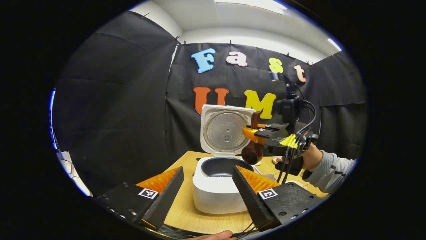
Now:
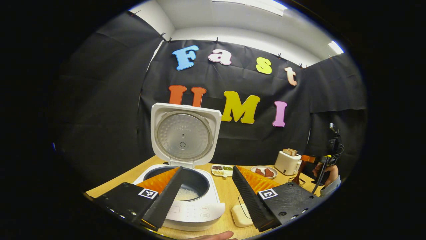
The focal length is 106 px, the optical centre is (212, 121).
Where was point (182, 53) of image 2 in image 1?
[200, 56]
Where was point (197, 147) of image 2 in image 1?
[238, 139]
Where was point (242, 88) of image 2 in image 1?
[259, 87]
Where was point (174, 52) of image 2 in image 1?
[192, 55]
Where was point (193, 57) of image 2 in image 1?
[212, 60]
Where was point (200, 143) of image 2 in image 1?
[240, 136]
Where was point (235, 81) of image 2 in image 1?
[253, 81]
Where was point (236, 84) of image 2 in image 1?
[254, 83]
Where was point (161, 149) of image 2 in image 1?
[208, 143]
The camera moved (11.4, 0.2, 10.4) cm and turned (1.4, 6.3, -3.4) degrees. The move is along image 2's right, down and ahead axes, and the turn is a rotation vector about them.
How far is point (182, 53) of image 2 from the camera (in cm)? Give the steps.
In image 1: (200, 56)
Lens distortion: too large to triangulate
Estimated depth ≈ 81.3 cm
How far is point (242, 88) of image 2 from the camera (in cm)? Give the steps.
In image 1: (259, 87)
Lens distortion: too large to triangulate
Estimated depth ≈ 84.9 cm
